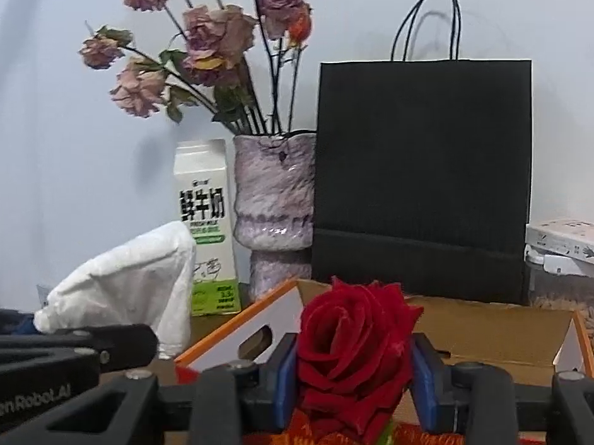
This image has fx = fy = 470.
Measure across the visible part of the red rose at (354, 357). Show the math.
Physical size ≈ 4.4 cm
Endpoints: (342, 432), (366, 286)
Apparent size = √((366 - 342)² + (432 - 286)²) = 148 px
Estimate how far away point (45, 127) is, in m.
0.963
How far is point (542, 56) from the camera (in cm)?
52.1
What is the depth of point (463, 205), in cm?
49.2
